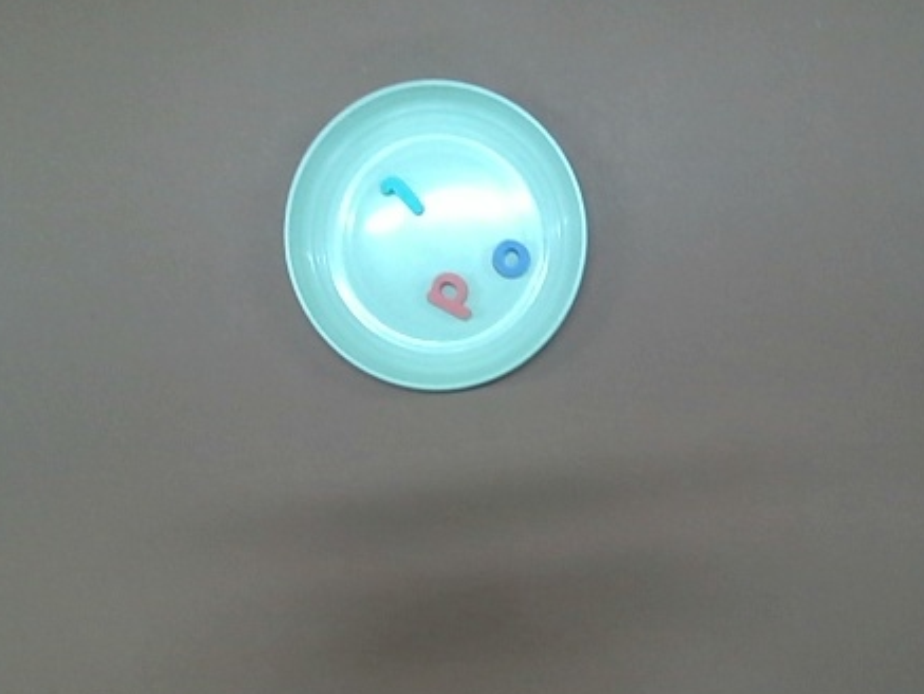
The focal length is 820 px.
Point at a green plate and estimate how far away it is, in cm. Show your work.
Pixel: (434, 231)
Endpoints: (436, 81), (436, 390)
Size in the image = 390 - 81 = 309 px
Real size ≈ 19.9 cm
Depth = focal length * real size / size in the image = 820 * 19.9 / 309 = 52.8 cm
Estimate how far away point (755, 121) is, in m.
0.546
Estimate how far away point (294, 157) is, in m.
0.550
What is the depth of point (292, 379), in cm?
57.2
